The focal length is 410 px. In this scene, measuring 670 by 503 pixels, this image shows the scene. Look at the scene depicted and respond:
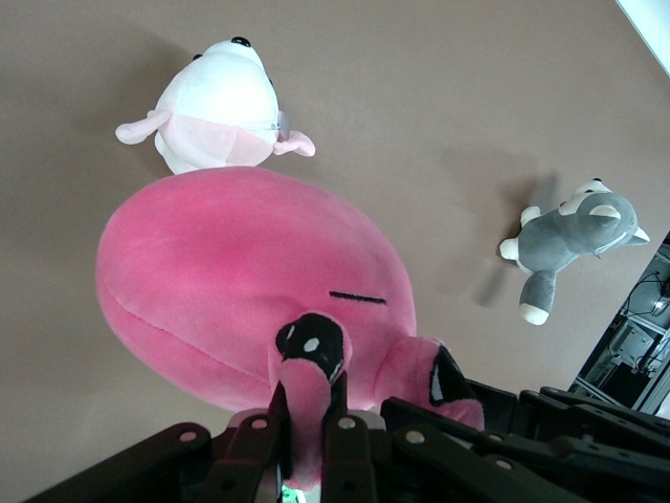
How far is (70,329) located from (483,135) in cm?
63.9

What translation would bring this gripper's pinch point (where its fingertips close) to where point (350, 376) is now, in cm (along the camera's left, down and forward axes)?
(-1.5, -1.0, 1.1)

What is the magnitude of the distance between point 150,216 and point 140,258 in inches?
0.81

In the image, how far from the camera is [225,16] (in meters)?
0.44

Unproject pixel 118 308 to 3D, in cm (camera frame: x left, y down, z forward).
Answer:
(9.3, 2.2, 17.1)

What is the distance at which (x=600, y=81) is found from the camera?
0.71 metres

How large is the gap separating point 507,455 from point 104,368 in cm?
53.2

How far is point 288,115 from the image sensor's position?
50.2 cm

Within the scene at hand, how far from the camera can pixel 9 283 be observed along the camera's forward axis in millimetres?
440

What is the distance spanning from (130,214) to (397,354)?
0.14 metres

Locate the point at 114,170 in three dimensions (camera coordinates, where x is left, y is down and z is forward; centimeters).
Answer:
(24.7, -9.4, 44.4)

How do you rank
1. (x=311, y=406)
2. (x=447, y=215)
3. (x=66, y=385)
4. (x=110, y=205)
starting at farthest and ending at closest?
(x=447, y=215)
(x=66, y=385)
(x=110, y=205)
(x=311, y=406)

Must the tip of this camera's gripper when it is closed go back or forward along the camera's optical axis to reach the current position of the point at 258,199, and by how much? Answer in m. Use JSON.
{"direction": "forward", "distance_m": 0.026}

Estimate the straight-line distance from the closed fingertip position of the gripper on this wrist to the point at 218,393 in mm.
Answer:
39

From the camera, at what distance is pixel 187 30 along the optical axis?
1.401ft

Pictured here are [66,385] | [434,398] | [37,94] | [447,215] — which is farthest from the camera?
[447,215]

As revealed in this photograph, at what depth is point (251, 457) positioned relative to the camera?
10.0 cm

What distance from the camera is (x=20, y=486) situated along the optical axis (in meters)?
0.52

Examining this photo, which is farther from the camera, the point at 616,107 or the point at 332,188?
the point at 616,107

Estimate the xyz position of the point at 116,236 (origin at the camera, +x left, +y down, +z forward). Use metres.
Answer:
(0.098, -0.009, 0.179)

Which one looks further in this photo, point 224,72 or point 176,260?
point 224,72

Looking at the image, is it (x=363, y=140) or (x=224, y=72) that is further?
(x=363, y=140)

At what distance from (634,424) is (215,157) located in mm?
316

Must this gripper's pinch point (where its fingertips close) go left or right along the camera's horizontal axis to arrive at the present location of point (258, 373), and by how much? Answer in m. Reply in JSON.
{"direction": "left", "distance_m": 0.022}

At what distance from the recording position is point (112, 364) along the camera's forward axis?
520 millimetres

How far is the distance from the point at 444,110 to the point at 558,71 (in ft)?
0.77

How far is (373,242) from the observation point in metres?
0.20
